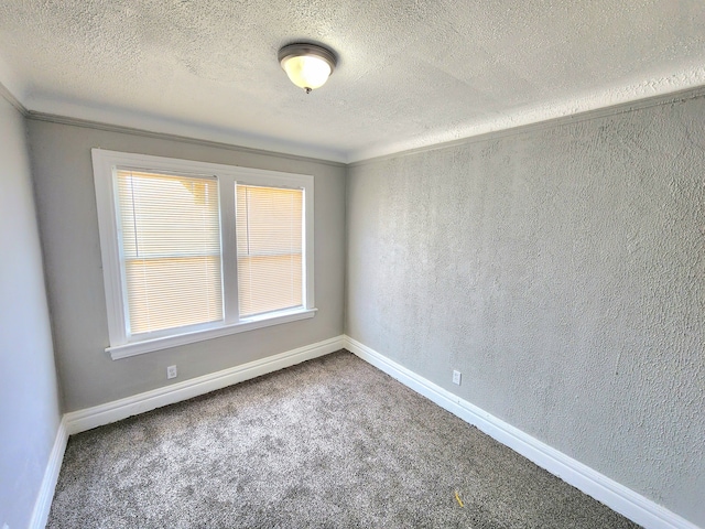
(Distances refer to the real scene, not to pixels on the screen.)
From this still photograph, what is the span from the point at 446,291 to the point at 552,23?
184 centimetres

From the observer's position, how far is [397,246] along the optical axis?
2.99m

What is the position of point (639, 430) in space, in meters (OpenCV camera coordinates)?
(1.54, 0.89, 1.62)

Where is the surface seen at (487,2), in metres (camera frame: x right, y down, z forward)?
(0.46, -0.90, 1.04)

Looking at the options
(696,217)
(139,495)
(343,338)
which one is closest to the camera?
(696,217)

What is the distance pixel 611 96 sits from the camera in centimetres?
161

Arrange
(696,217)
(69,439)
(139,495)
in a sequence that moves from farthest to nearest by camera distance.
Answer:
(69,439)
(139,495)
(696,217)

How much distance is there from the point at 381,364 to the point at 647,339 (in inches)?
86.6

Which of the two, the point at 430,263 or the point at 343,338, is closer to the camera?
the point at 430,263

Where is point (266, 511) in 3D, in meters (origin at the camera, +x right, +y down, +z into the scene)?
(-0.48, 1.36, 1.66)

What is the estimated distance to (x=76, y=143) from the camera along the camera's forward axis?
2.08 metres

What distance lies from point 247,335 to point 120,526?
5.21 ft

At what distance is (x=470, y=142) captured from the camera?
2305mm

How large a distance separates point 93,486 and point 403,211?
2948 mm

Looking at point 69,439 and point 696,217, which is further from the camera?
point 69,439

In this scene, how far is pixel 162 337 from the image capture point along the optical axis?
8.28 ft

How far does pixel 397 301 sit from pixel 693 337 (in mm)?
2001

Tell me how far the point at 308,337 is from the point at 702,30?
11.3ft

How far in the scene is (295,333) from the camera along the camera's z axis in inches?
133

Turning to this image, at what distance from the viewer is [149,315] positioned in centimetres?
248

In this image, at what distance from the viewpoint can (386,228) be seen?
3.10m

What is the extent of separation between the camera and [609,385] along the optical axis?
1.71 m

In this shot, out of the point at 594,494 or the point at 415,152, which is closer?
the point at 594,494
